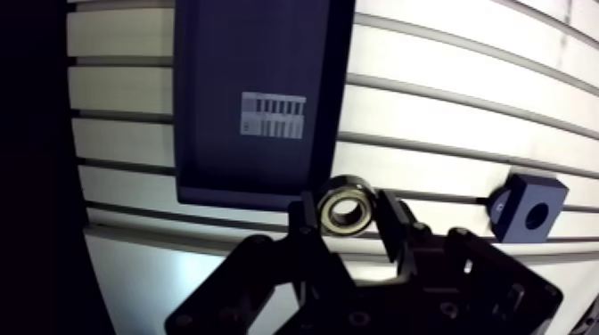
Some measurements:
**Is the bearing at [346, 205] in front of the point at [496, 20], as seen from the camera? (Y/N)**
Y

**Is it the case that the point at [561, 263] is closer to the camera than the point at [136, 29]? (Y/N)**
N

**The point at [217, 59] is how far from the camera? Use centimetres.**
Around 25.1 cm.

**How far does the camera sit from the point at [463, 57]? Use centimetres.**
It's 25.3 cm away.

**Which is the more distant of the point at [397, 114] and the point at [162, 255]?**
Farther: the point at [162, 255]

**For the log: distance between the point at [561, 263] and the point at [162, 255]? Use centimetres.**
Best guess: 51.6 cm.

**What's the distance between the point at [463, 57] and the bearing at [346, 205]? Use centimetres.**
It comes to 18.0 cm.

